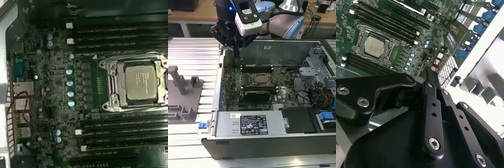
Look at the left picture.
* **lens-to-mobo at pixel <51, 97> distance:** 35.4 cm
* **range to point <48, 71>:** 35.6 cm
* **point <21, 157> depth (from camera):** 32.8 cm
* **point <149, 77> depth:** 36.1 cm
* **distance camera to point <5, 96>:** 20.7 cm
